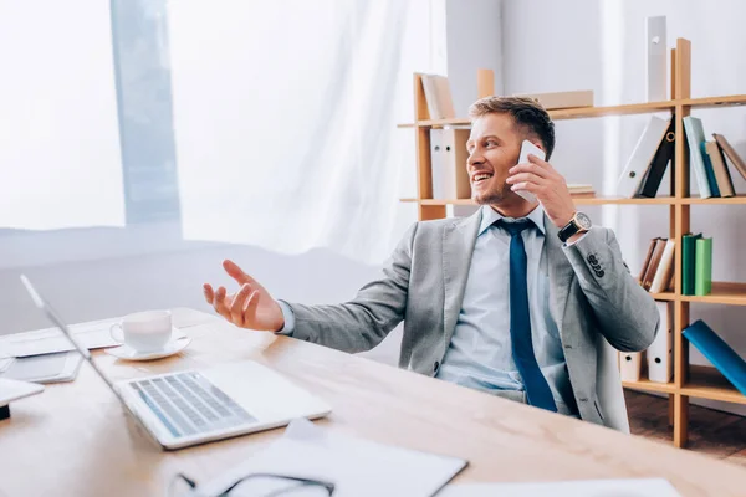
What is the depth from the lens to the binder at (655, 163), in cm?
269.7
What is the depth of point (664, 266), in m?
2.711
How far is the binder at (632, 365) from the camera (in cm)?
282.9
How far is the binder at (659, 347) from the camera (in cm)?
275.2
